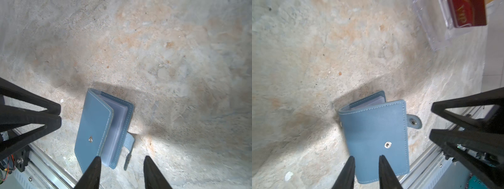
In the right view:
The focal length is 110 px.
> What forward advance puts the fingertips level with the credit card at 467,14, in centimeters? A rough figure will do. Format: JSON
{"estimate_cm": 15}
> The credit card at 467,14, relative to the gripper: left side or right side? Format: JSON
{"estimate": "right"}
